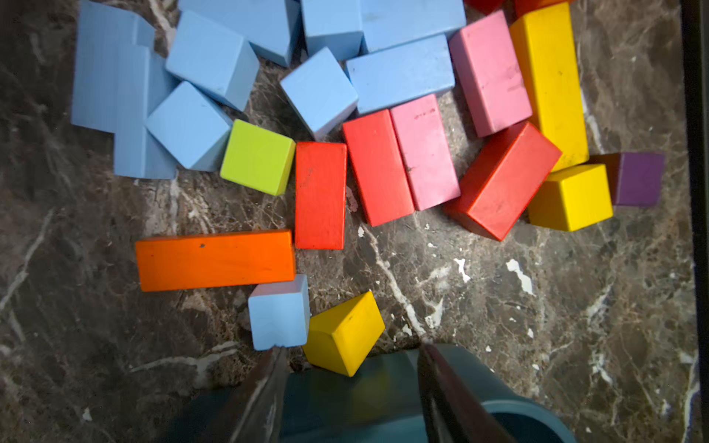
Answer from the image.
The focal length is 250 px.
<question>For a loop over y counting up from 0 in top-left-origin pixel coordinates, which is reached first, the blue cube at (321,94) or the orange bar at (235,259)?
[A] the blue cube
[B] the orange bar</question>
<answer>[A] the blue cube</answer>
<question>If you crop this photo a little at a time from the top edge, which of the blue cube at (321,94) or the orange bar gets cut off first?
[A] the blue cube
[B] the orange bar</question>
<answer>[A] the blue cube</answer>
<question>Where would you grab the orange bar, its left or right side, to pull it in toward the middle of the image?
[A] right
[B] left</question>
<answer>[A] right</answer>
<question>If something struck the orange bar on its right as seen in the photo, would the orange bar move toward the middle or the edge of the frame?
[A] the middle
[B] the edge</question>
<answer>[B] the edge</answer>
